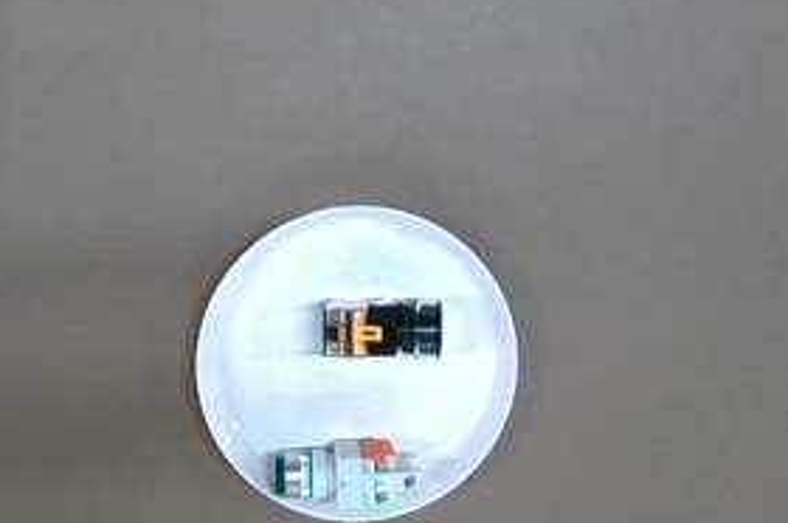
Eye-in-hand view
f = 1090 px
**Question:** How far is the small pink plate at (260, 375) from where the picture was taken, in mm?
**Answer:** 634 millimeters

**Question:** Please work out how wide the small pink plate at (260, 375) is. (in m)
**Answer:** 0.187 meters

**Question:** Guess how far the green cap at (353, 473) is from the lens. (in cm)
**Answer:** 62.1 centimeters

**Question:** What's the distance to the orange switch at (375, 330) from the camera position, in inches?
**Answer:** 23.7 inches

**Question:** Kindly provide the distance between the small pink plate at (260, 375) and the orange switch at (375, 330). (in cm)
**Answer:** 7.9 centimeters

